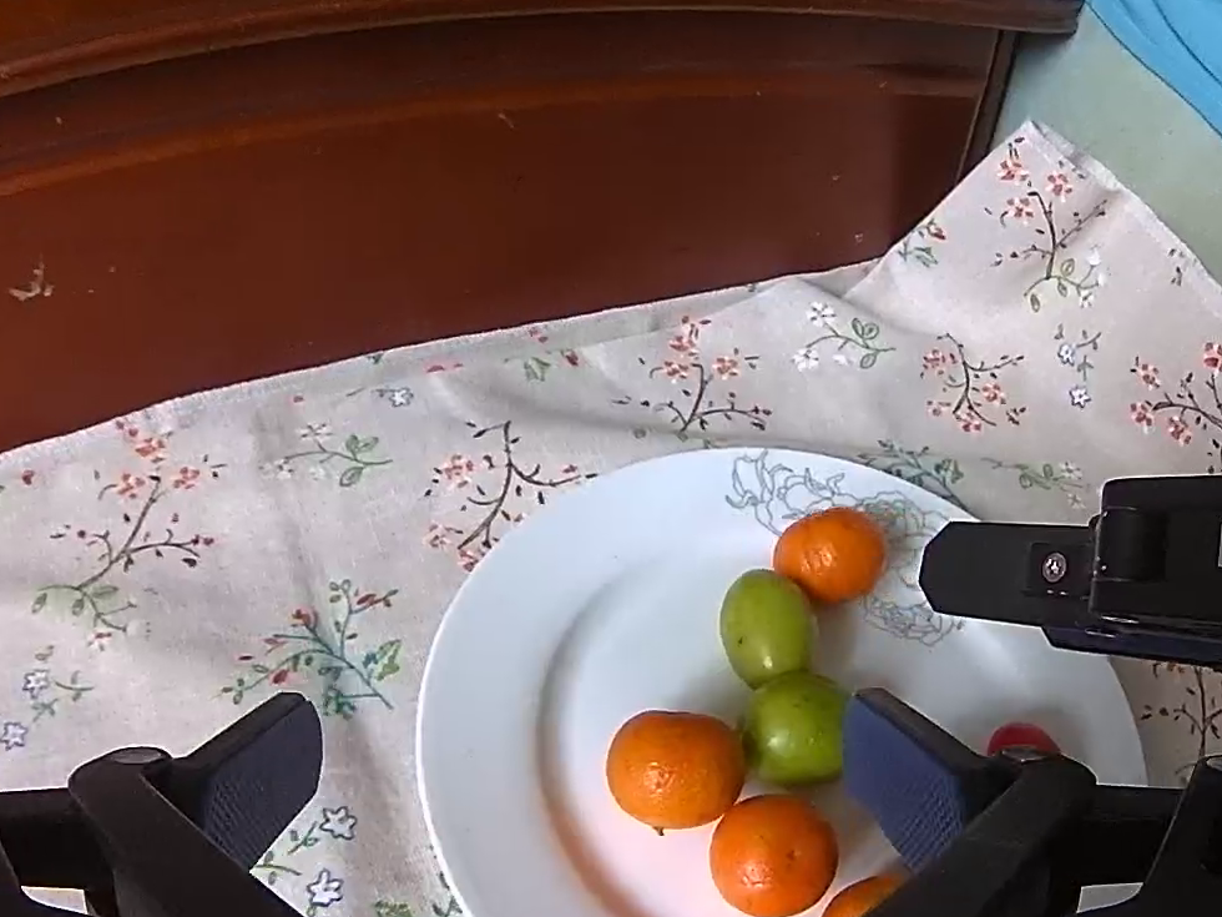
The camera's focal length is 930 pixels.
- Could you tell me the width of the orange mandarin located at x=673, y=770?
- Around 3.2 cm
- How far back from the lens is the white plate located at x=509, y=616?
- Around 25.1 cm
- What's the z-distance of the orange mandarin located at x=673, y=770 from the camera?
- Around 20.2 cm
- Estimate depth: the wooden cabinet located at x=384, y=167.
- Around 27.5 cm
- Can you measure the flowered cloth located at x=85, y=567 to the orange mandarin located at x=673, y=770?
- Around 19.0 cm
